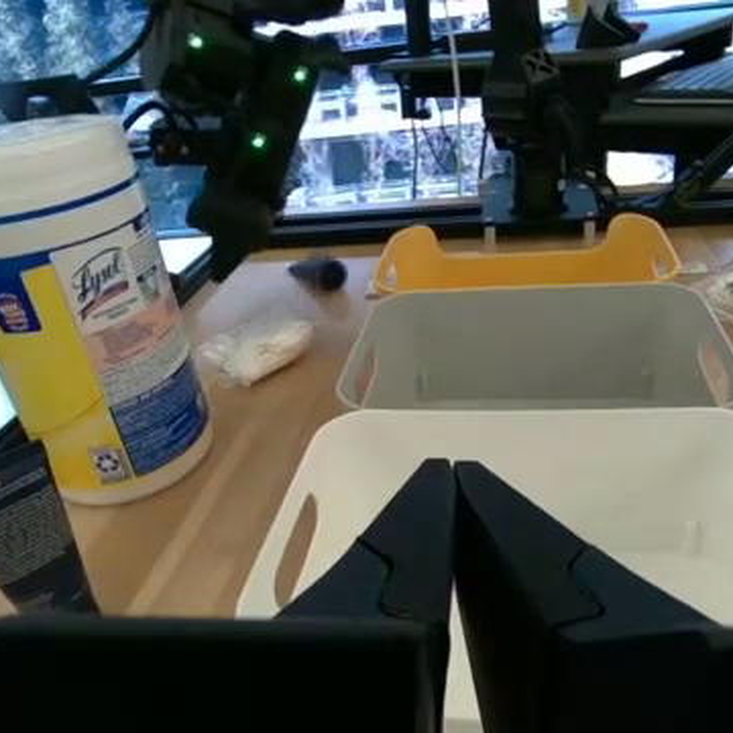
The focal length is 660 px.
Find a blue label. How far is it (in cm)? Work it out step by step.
Position in the image: (161, 418)
Endpoints: (124, 444), (200, 397)
Apparent size = sqrt((200 - 124)^2 + (444 - 397)^2) = 89 px
Real size ≈ 5.7 cm
Depth = focal length * real size / apparent size = 660 * 5.7 / 89 = 42.3 cm
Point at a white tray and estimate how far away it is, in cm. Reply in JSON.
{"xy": [672, 485], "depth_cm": 28.9}
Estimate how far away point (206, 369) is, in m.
0.545
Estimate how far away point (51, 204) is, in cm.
31.8
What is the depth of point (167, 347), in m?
0.391
